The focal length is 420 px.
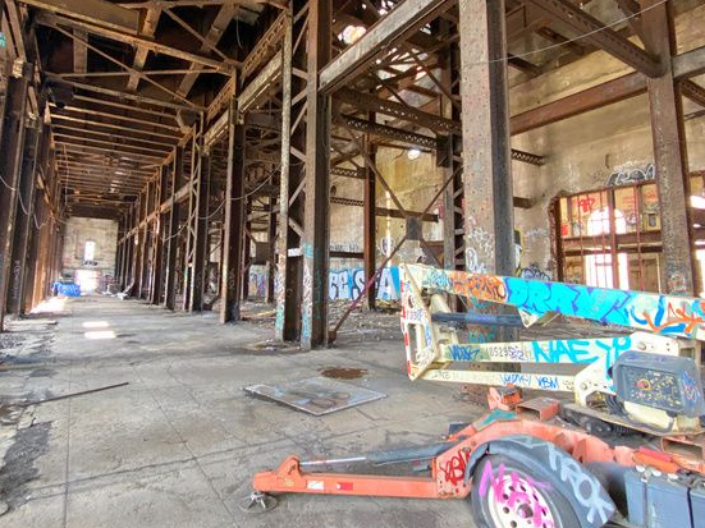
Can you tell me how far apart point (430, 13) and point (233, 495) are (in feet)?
19.3

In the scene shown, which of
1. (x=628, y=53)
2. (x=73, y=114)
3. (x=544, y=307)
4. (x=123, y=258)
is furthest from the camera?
(x=123, y=258)

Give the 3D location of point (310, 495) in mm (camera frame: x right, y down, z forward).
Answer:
(-268, 1400, 2660)

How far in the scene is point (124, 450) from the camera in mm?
3175

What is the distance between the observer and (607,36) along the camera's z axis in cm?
600

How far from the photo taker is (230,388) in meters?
4.92

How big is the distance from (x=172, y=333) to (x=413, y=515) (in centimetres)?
830

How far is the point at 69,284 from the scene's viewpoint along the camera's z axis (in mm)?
27024

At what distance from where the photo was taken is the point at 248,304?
1883 cm

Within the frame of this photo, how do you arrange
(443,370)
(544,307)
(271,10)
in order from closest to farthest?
(544,307)
(443,370)
(271,10)

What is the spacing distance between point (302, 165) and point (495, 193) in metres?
4.94

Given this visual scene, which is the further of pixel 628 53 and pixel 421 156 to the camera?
pixel 421 156

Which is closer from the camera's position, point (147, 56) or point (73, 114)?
point (147, 56)

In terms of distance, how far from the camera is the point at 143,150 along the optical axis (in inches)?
713

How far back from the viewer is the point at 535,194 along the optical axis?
1418 centimetres

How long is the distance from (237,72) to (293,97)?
415 centimetres

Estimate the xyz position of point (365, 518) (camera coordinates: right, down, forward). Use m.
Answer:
(0.06, 1.39, 2.42)

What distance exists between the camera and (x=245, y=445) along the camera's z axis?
3.31m

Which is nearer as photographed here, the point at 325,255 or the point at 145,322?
the point at 325,255

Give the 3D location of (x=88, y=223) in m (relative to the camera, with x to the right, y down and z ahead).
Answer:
(-24.81, -3.98, 37.81)

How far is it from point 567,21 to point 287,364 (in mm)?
5946

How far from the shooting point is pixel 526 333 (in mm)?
7838

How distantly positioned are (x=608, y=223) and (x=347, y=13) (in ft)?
30.9
